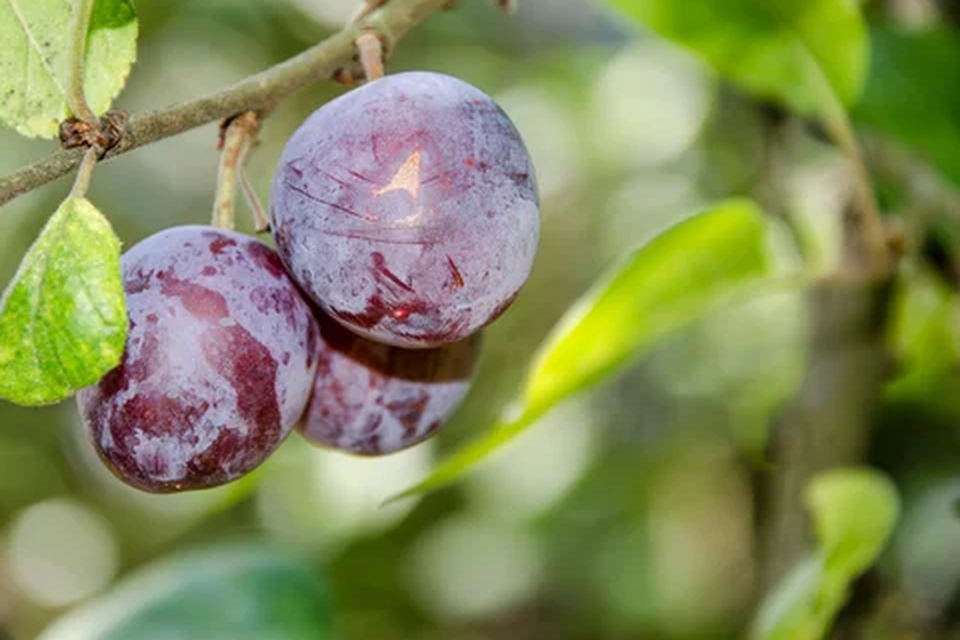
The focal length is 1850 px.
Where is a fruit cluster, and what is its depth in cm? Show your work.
Location: (327, 293)
Opposite edges: (111, 469), (519, 137)
Apparent size = √((519 − 111)² + (469 − 137)²) = 526 px
Real size ≈ 7.6 cm
Distance = focal length × real size / apparent size = 1850 × 7.6 / 526 = 26.7 cm
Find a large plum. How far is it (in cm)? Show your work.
Location: (409, 209)
Opposite edges: (359, 89), (461, 339)
Apparent size = √((461 − 359)² + (339 − 89)²) = 270 px
Real size ≈ 3.8 cm
Distance = focal length × real size / apparent size = 1850 × 3.8 / 270 = 26.0 cm
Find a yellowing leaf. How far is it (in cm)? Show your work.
Location: (61, 311)
Opposite edges: (29, 405), (95, 209)
Apparent size = √((95 − 29)² + (405 − 209)²) = 207 px
Real size ≈ 2.8 cm
Distance = focal length × real size / apparent size = 1850 × 2.8 / 207 = 25.0 cm
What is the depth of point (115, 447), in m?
0.27
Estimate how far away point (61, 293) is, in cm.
24.8
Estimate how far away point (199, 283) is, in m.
0.27
